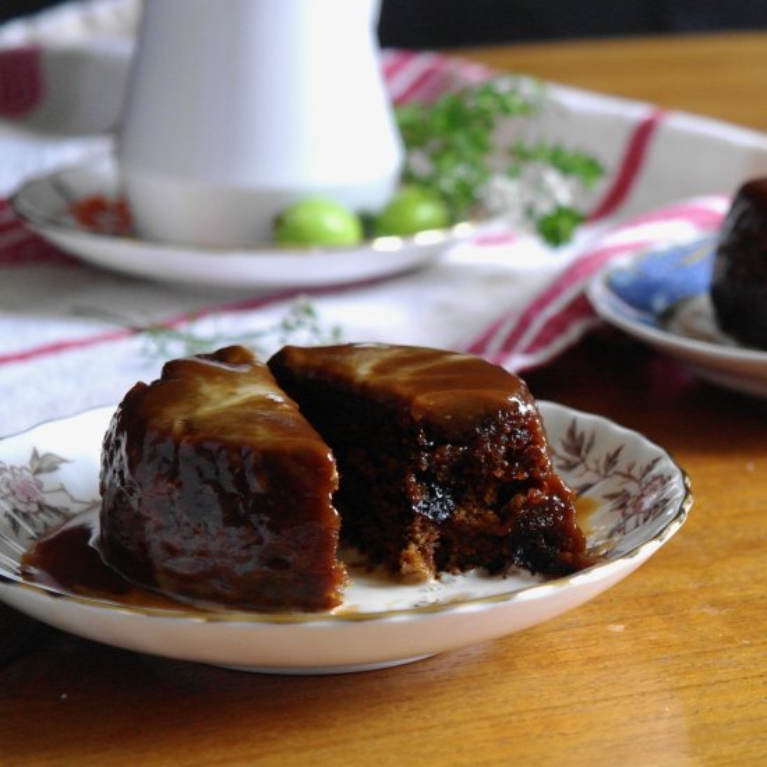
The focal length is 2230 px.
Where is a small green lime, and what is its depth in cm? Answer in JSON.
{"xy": [317, 223], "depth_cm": 64.0}
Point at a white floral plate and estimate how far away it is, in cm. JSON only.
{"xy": [204, 264], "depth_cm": 63.0}
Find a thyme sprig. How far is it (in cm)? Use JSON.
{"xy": [216, 336], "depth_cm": 60.0}
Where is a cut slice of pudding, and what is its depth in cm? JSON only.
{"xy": [435, 459], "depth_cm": 47.0}
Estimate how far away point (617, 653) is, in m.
0.455
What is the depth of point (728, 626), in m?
0.465
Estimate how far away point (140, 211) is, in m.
0.664
